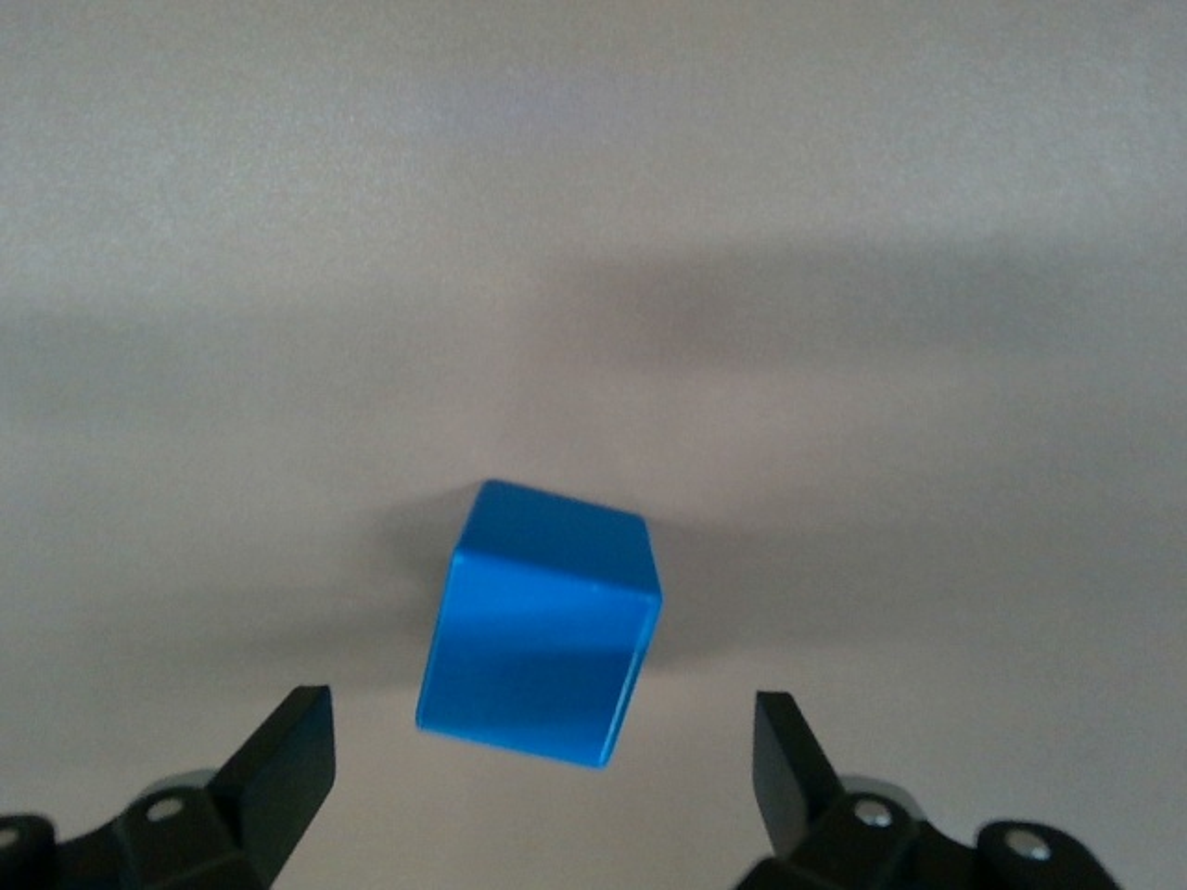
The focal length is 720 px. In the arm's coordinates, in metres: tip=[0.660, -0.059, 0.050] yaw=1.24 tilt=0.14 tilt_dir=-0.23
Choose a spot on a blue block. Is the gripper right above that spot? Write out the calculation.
Blue block: at (549, 607)
Where the gripper would land: (552, 689)
Offset right in the picture ≈ 0.001 m
Offset up in the picture ≈ 0.022 m
Picture right, in the arm's axes = (cos(yaw), sin(yaw)) = (cos(1.24), sin(1.24)) = (0.325, 0.946)
Picture up, in the arm's axes = (-sin(yaw), cos(yaw)) = (-0.946, 0.325)
Move = offset right × picture right + offset up × picture up = 0.001 × (0.325, 0.946) + 0.022 × (-0.946, 0.325) = (-0.020, 0.008) m
Goal = tip + move = (0.660, -0.059) + (-0.020, 0.008) = (0.640, -0.051) m
Length of the move = √((-0.020)² + 0.008²) = 0.022 m
Lined up (within 0.02 m)? 0.022 ≥ 0.02, so no
